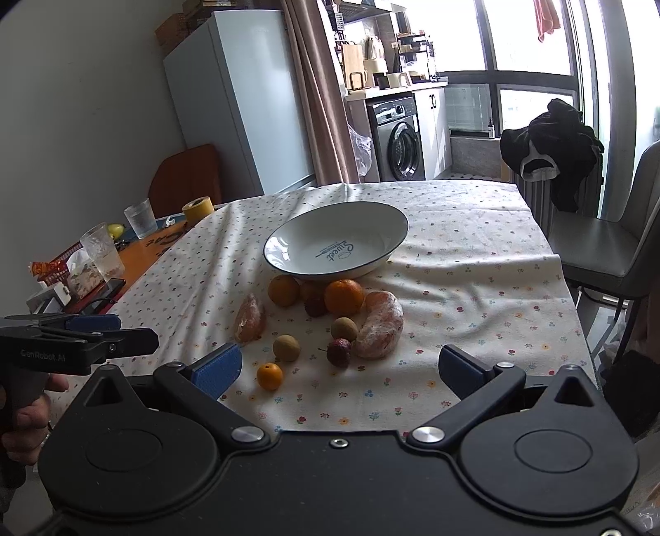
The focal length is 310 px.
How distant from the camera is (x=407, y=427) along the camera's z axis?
216 mm

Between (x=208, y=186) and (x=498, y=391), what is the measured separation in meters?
1.34

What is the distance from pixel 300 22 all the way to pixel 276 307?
137.4cm

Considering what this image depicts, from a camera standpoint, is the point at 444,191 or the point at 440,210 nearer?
the point at 440,210

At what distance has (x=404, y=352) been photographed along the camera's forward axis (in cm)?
27.8

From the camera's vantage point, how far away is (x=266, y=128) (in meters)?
1.16

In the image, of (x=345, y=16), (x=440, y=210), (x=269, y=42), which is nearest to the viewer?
(x=440, y=210)

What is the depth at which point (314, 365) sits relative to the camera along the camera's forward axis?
287 mm

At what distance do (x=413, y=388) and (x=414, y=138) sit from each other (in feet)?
7.00

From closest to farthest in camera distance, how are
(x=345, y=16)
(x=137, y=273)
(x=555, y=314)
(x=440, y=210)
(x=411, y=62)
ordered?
(x=555, y=314)
(x=440, y=210)
(x=137, y=273)
(x=345, y=16)
(x=411, y=62)

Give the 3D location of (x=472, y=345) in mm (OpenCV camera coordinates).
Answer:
(126, 69, 265)

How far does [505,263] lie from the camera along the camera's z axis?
33.2 centimetres

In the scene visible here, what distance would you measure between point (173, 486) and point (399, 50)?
123.94 inches

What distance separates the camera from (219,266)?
1.552ft

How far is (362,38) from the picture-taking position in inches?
86.21

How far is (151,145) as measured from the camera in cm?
122.5

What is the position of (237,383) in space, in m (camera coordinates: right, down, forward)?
(-0.100, 0.111, 0.280)

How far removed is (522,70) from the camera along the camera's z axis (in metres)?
1.85

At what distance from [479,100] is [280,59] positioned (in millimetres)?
2081

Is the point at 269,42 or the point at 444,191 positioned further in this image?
the point at 269,42

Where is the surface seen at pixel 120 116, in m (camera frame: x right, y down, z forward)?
(-1.031, -0.737, 1.042)

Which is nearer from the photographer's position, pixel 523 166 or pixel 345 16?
pixel 523 166

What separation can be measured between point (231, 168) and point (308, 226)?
3.043 feet
